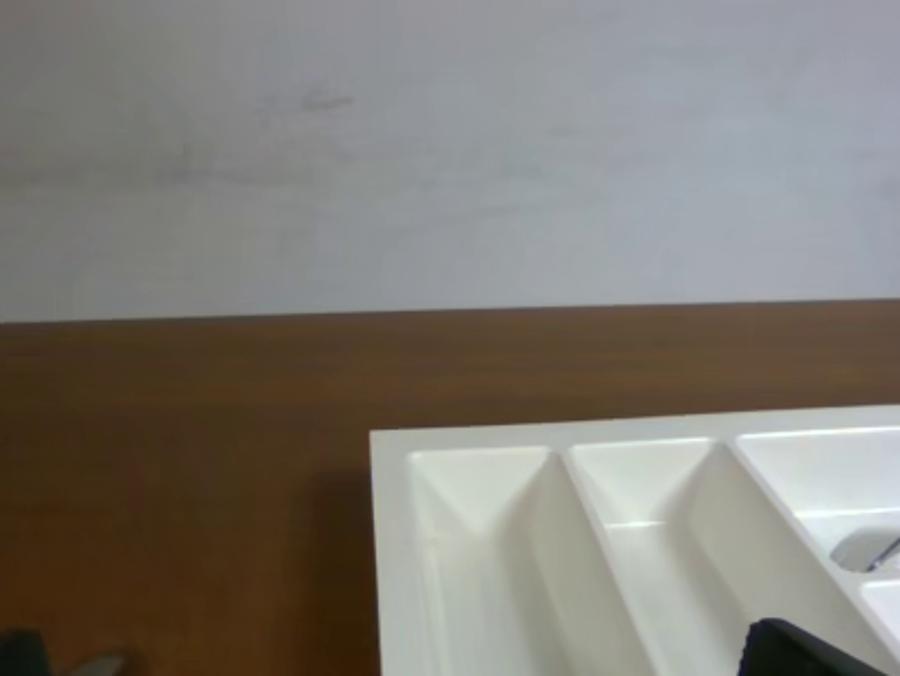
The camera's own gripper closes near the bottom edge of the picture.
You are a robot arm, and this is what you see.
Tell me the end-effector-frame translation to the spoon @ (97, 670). Looks like 12.5 centimetres left, 15.6 centimetres down and 14.7 centimetres forward.
